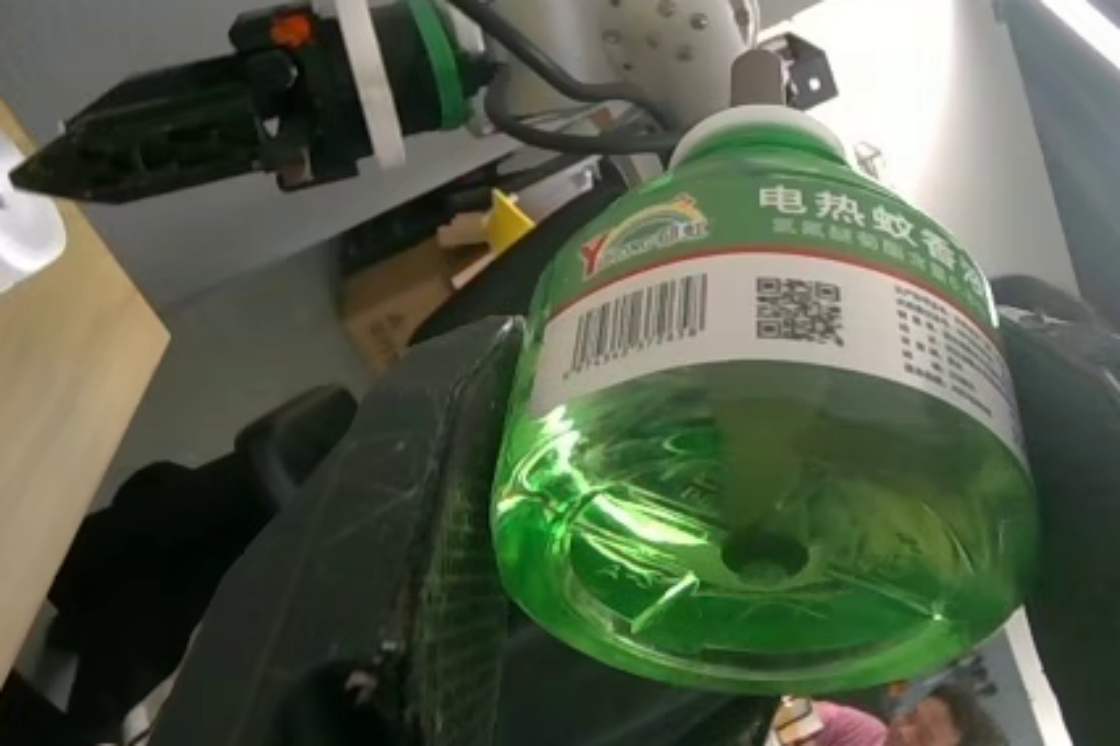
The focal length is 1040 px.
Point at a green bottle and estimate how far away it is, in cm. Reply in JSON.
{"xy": [766, 489], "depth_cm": 7.6}
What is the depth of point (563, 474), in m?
0.076
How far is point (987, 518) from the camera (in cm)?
7.7
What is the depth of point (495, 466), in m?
0.081
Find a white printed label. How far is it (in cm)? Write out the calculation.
Location: (745, 306)
Endpoints: (549, 322), (1002, 364)
Size in pixels = √((1002 - 549)² + (364 - 322)²) = 455 px
Physical size ≈ 3.5 cm
Depth = focal length × physical size / size in pixels = 1040 × 3.5 / 455 = 8.0 cm
